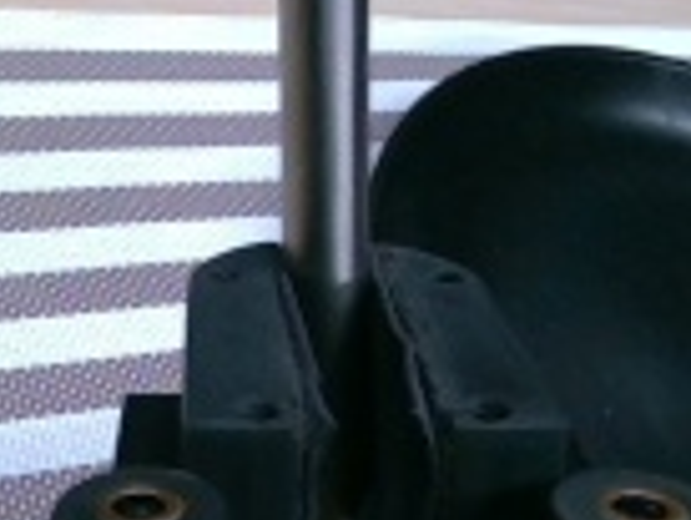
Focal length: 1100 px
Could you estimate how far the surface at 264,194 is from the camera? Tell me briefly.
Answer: Estimated at 262 millimeters.
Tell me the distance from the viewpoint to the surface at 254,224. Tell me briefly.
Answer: The surface at 254,224 sits about 254 millimeters away.
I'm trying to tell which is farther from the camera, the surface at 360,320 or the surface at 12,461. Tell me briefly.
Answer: The surface at 12,461, by depth.
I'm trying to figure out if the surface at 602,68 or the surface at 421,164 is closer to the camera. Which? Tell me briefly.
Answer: It's the surface at 421,164.
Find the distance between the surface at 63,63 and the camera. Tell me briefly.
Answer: About 264 millimeters from the camera.
